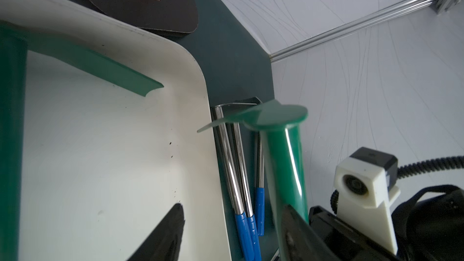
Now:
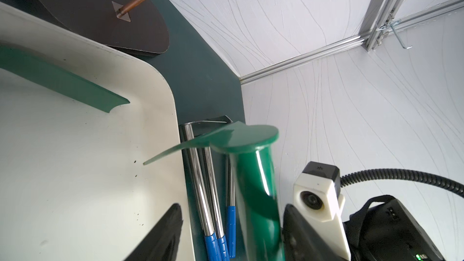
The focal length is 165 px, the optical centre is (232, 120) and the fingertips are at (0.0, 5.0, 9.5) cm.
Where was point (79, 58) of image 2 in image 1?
[116, 42]
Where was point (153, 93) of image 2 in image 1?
[185, 75]
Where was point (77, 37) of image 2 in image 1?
[112, 21]
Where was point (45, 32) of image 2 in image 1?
[83, 17]
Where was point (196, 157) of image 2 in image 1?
[226, 138]
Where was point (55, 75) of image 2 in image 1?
[95, 62]
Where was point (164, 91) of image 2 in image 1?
[196, 73]
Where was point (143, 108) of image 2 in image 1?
[176, 92]
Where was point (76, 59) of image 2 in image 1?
[113, 44]
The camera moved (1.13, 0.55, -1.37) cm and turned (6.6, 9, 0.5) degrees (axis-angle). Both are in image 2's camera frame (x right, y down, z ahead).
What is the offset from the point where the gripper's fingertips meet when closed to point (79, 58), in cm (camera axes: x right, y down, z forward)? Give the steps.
Match in image 1: (116, 42)
Lens distortion: small
With the camera's turn undone = (116, 42) rotated by (-6.6, -9, -0.5) degrees = (79, 57)
Parallax in y = 57 - 58 = -1 px, too small to triangulate
Estimated depth ≈ 18.2 cm
Right of the camera ≈ -16.9 cm
Down from the camera ≈ -6.5 cm
Offset = (right, down, depth) - fingertips = (-16.9, -6.5, 18.2) - (0.0, 5.0, 9.5) = (-16.9, -11.5, 8.7) cm
Would closing now pinch that exact spot? no
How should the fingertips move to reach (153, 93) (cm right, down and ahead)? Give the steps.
Match in image 1: (185, 75)
Lens distortion: small
With the camera's turn undone = (185, 75) rotated by (-6.6, -9, -0.5) degrees = (157, 93)
Parallax in x = 157 - 153 = 4 px, too small to triangulate
Estimated depth ≈ 25.4 cm
Right of the camera ≈ -12.1 cm
Down from the camera ≈ -4.0 cm
Offset = (right, down, depth) - fingertips = (-12.1, -4.0, 25.4) - (0.0, 5.0, 9.5) = (-12.1, -9.0, 15.9) cm
Would closing now pinch that exact spot? no
